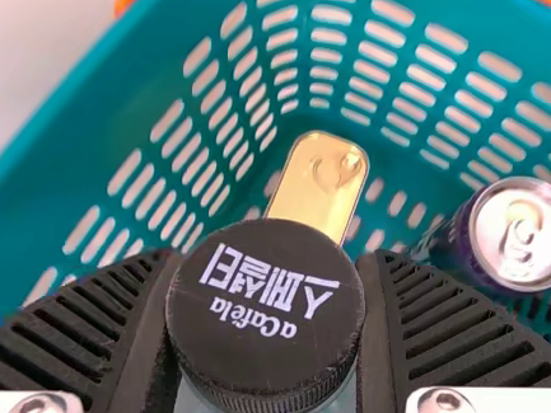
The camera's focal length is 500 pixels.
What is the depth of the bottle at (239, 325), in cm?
9.6
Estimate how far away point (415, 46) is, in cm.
29.8
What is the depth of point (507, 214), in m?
0.24
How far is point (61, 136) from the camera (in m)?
0.19
